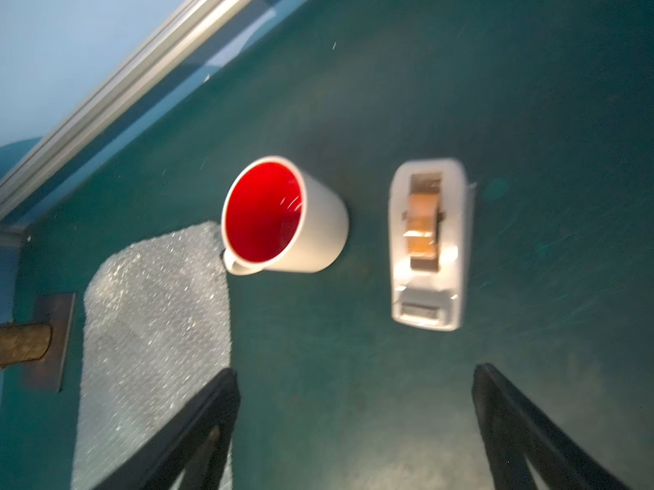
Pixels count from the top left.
In the photo, the bubble wrap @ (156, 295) is found to the left of the gripper.
The fingertips would draw even with the bubble wrap after a forward move of 0.24 m.
